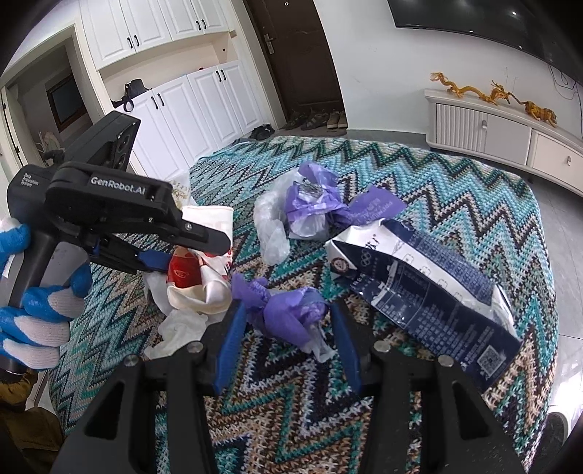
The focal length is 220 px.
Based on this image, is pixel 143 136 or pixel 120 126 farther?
pixel 143 136

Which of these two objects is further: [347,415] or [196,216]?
[196,216]

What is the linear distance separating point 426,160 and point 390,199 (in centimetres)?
13.8

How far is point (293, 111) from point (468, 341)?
2.606 m

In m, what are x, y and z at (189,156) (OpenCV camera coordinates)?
(-0.846, -0.757, 1.671)

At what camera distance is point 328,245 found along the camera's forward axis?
139mm

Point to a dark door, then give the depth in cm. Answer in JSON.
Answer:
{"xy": [295, 55], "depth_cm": 162.1}

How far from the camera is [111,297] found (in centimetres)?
21.1

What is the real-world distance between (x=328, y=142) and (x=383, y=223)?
0.218 meters

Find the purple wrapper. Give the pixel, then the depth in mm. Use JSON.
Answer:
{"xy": [288, 310], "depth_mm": 108}

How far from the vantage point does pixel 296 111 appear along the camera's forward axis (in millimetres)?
2168

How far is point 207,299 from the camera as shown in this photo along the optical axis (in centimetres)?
14.2

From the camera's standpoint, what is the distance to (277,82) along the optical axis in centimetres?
197.4

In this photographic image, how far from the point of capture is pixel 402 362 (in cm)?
6.4

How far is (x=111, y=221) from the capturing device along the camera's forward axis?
0.110m

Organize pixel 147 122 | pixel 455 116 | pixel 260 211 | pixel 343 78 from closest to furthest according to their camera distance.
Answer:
pixel 260 211 < pixel 455 116 < pixel 343 78 < pixel 147 122

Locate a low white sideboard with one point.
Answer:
(491, 135)

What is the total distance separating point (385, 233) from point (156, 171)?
5.940 ft

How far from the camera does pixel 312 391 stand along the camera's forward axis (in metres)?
0.103

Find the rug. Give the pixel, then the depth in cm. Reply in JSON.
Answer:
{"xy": [455, 189], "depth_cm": 17.6}

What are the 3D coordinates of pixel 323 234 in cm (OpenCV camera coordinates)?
(2.7, -0.9, 17.7)
